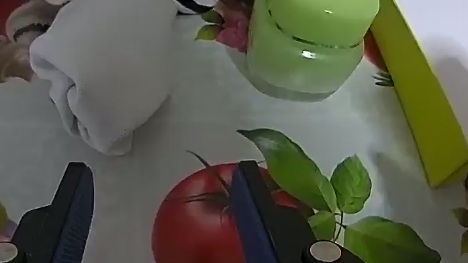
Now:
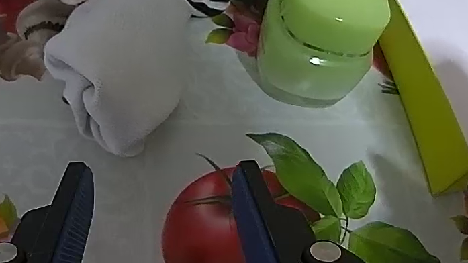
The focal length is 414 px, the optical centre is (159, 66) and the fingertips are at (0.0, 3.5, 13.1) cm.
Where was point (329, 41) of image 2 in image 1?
[319, 33]
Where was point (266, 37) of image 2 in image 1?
[254, 32]
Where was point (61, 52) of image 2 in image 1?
[45, 52]
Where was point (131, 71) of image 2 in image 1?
[115, 69]
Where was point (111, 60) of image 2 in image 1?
[94, 58]
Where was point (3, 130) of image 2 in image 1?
out of view
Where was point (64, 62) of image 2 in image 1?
[49, 62]
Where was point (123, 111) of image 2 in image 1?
[106, 109]
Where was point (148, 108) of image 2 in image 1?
[134, 106]
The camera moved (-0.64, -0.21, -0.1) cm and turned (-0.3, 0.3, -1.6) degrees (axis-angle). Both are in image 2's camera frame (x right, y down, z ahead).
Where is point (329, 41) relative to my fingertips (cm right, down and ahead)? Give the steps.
Match in image 1: (319, 33)
Lens distortion: too large to triangulate
Depth: about 16.0 cm
Right of the camera: about 7.0 cm
Down from the camera: about -1.0 cm
From the fingertips = (right, down, depth) - fingertips = (7.0, -1.0, 16.0) - (0.0, 3.5, 13.1) = (7.0, -4.5, 2.9) cm
Would closing now pinch that exact spot? no
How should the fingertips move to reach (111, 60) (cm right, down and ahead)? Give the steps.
Match in image 1: (94, 58)
Lens distortion: small
Without the rotation = (94, 58) rotated by (0.3, -0.3, 1.6) degrees = (92, 54)
Shift in x = 92 - 111 = -19 px
Pixels from centre = 92 - 159 = -67 px
Depth = (focal length * move right - pixels from centre * move ahead) / shift = (414 * (-0.64) - (-67) * (-0.1)) / (-19) = (-264.96 - 6.7) / (-19) = -271.66 / (-19) = 14.3 cm
Right of the camera = (x - centre x) * depth / focal length = (111 - 159) * 14.3 / 414 = -1.7 cm
Down from the camera = (y - centre y) * depth / focal length = (60 - 66) * 14.3 / 414 = -0.2 cm
From the fingertips = (right, down, depth) - fingertips = (-1.7, -0.2, 14.3) - (0.0, 3.5, 13.1) = (-1.7, -3.7, 1.2) cm
Would closing now pinch that exact spot? no
